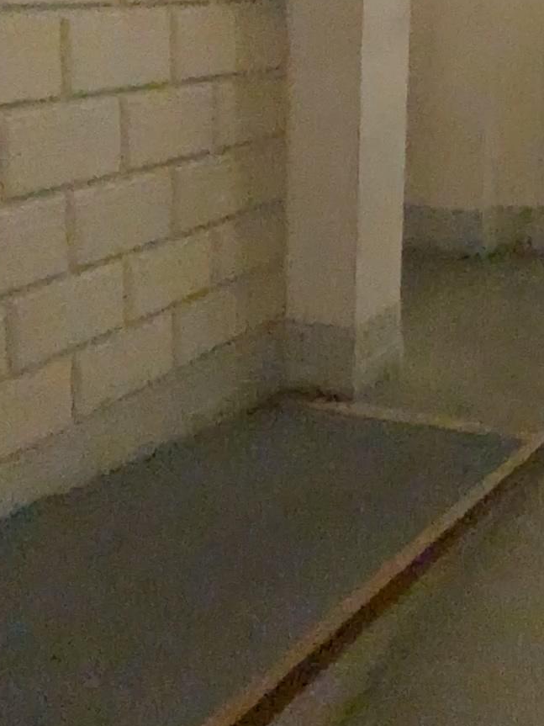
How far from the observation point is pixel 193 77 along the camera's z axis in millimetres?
4965

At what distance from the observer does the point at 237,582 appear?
12.5ft

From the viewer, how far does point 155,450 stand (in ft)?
16.2

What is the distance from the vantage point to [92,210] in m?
4.49

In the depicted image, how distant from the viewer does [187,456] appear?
16.0 ft

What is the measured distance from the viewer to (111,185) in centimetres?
457

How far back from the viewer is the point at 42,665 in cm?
325

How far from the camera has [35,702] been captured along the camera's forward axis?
306 centimetres

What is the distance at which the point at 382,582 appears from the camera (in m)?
3.89
